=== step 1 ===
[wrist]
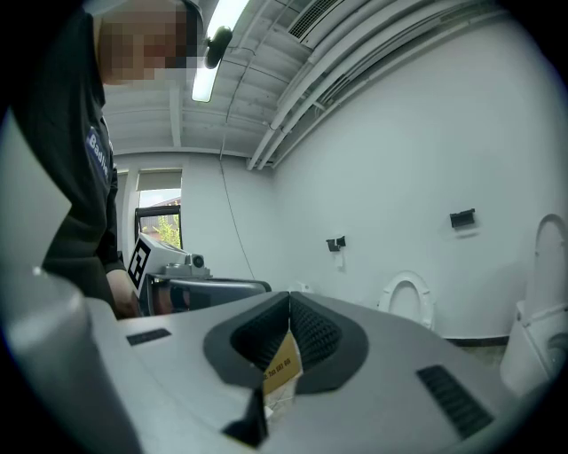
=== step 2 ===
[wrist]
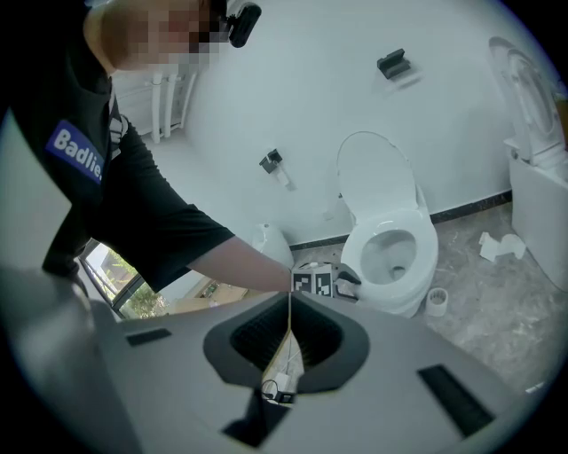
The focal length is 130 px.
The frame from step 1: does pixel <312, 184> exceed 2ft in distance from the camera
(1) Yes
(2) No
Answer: (1) Yes
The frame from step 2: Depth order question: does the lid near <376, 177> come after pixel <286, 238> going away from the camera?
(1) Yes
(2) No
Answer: (2) No
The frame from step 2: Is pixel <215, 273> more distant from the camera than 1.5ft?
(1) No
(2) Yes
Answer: (1) No
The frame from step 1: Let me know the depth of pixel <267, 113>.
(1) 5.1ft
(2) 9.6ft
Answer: (1) 5.1ft
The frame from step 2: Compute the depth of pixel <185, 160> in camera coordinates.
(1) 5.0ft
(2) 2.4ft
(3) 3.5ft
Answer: (1) 5.0ft
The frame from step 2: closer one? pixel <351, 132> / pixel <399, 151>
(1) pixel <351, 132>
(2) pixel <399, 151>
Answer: (2) pixel <399, 151>
